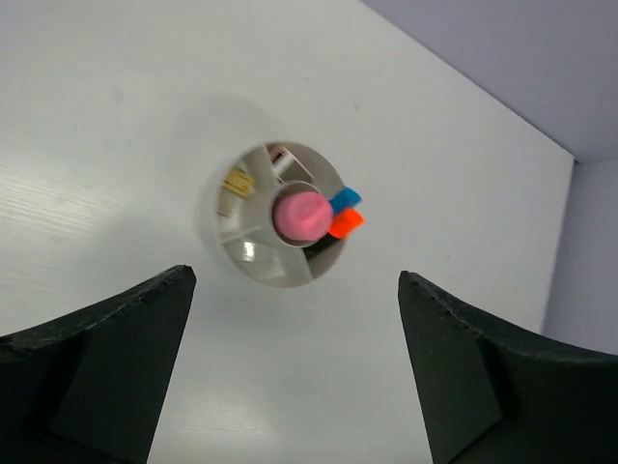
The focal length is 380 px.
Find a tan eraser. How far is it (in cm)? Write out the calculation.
Position in the image: (237, 183)
Edge pixels: (227, 175), (252, 189)
Size in pixels = sqrt((252 - 227)^2 + (189 - 175)^2) = 29 px
True size: about 3.0 cm
Distance = focal length * true size / size in pixels = 380 * 3.0 / 29 = 39.3 cm
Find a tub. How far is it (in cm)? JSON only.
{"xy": [253, 272], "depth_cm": 42.2}
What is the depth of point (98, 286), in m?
0.38
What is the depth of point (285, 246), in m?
0.36
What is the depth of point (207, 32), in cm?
42.9
